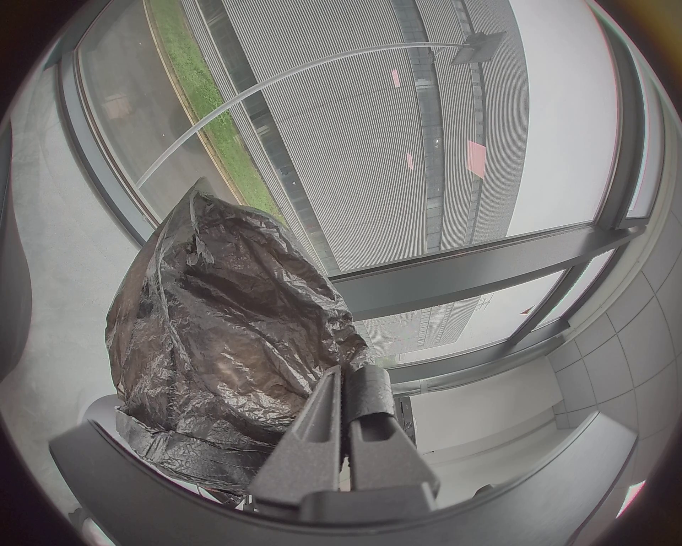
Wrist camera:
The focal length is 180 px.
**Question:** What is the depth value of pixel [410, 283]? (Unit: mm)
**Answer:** The distance from the camera to pixel [410, 283] is 585mm.

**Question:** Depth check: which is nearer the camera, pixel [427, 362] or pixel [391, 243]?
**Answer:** Looking at pixel [427, 362] and pixel [391, 243], the camera sits closer to pixel [391, 243].

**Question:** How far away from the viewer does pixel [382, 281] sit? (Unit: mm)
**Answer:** Measured from the camera, pixel [382, 281] is 620mm away.

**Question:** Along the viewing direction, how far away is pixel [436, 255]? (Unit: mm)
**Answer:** Measured from the camera, pixel [436, 255] is 602mm away.

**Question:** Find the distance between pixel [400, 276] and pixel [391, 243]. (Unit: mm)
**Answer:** The distance of pixel [400, 276] from pixel [391, 243] is about 116mm.

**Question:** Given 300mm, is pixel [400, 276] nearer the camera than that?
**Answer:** No

